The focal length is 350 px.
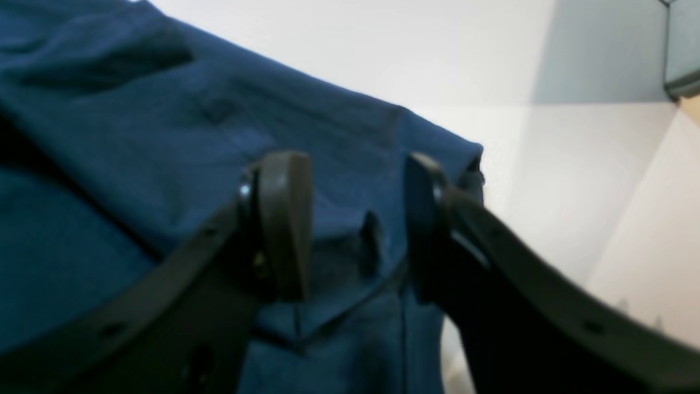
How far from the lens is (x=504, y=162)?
0.783 feet

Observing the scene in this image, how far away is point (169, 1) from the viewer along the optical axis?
19.1 cm

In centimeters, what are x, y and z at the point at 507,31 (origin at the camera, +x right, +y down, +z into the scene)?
(11.7, -12.4, 26.1)

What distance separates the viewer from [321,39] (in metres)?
0.214

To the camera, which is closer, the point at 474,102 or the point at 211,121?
the point at 211,121

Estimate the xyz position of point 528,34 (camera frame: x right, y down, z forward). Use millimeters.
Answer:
(137, -124, 267)

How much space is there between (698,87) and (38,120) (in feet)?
1.491

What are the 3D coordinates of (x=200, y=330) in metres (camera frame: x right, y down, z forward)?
(-0.030, 0.027, 0.071)

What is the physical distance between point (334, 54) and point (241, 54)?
56 millimetres

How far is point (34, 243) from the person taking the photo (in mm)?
155

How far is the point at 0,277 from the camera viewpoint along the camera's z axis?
5.89 inches

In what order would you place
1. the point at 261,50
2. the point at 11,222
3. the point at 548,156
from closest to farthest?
the point at 11,222, the point at 261,50, the point at 548,156

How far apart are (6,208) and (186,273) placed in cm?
14.5

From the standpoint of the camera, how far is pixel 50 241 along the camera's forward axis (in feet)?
0.514

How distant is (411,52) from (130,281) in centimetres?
20.7

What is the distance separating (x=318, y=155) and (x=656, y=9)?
0.366m

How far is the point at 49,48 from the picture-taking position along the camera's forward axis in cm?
16.3

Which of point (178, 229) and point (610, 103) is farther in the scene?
point (610, 103)

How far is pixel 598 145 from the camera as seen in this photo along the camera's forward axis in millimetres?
269

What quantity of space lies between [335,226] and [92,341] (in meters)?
0.129

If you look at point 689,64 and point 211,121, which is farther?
point 689,64

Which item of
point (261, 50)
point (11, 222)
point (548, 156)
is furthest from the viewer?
point (548, 156)

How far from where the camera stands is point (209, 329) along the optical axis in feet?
0.246
